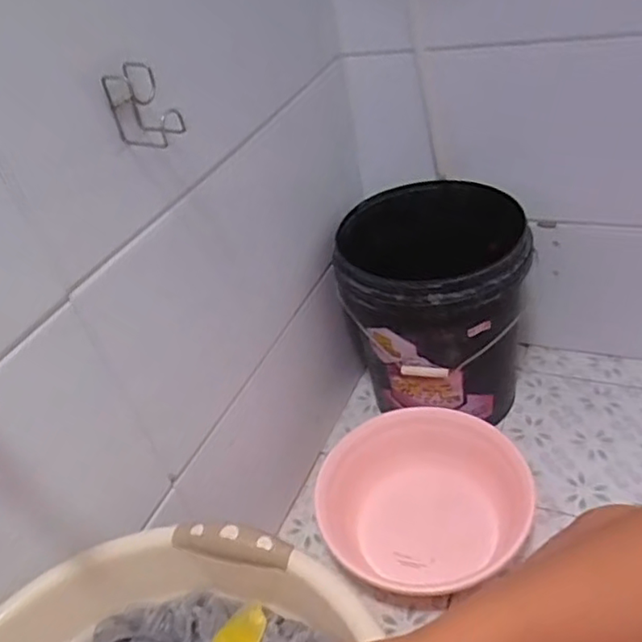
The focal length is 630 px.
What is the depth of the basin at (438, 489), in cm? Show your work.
Edge pixels: (313, 500), (535, 500)
Real size ~ 35.8 cm
Size in the image = 535 - 313 = 222 px
Distance = focal length * real size / size in the image = 630 * 35.8 / 222 = 101.6 cm
